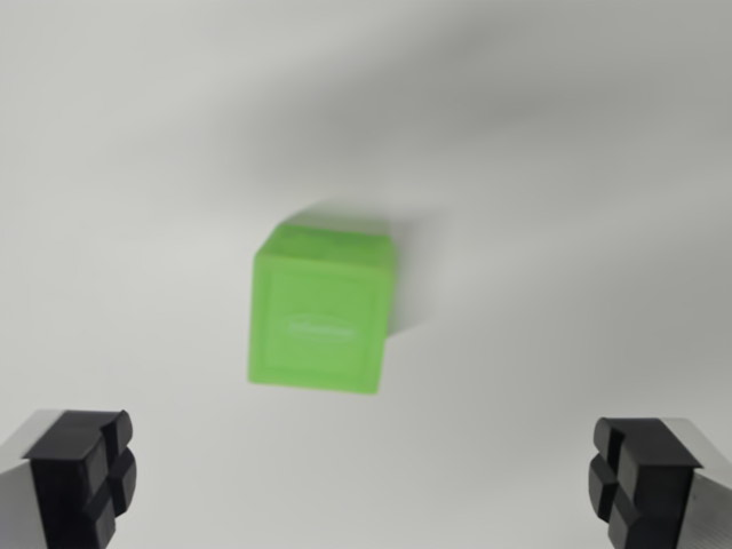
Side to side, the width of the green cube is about 52 mm.
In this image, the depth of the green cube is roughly 219 mm.
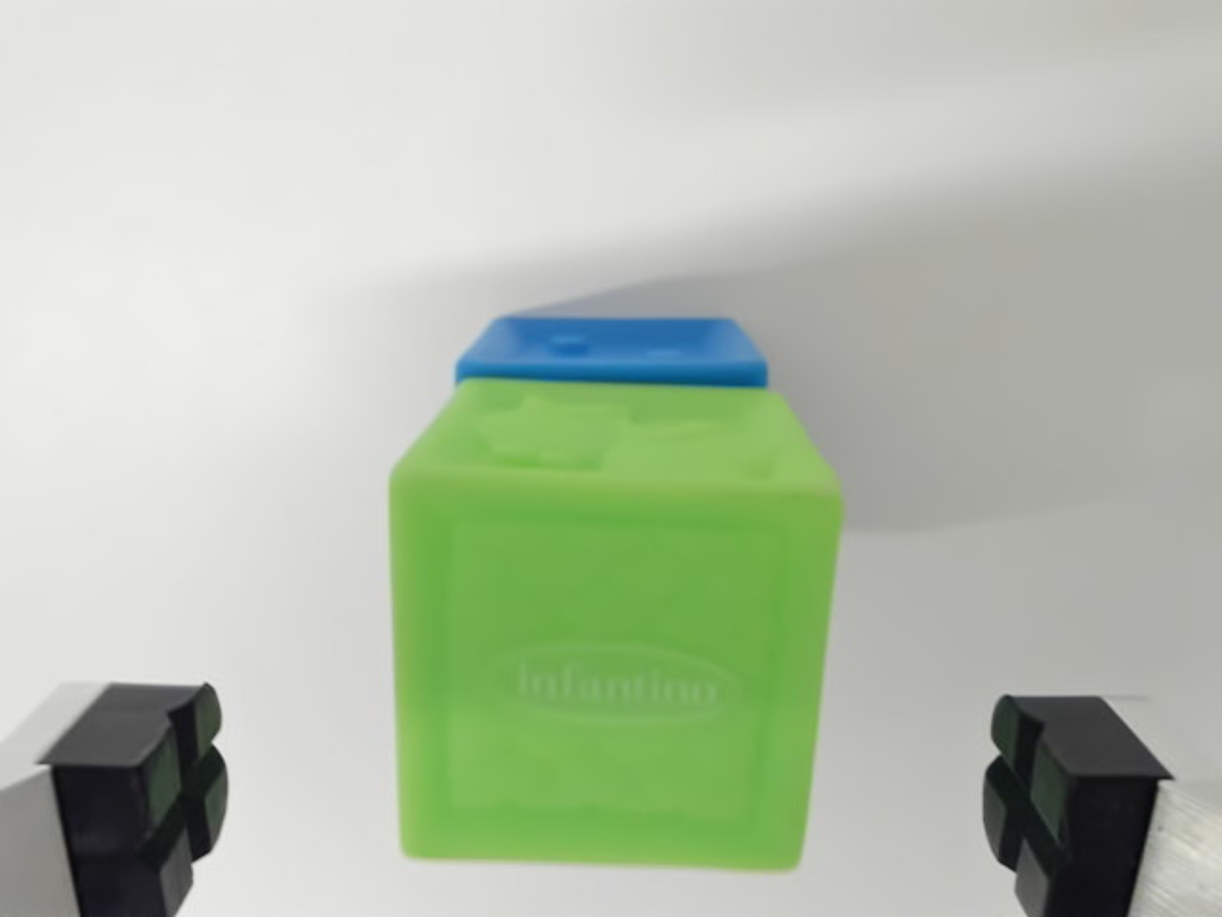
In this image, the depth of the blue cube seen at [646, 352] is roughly 178 mm.
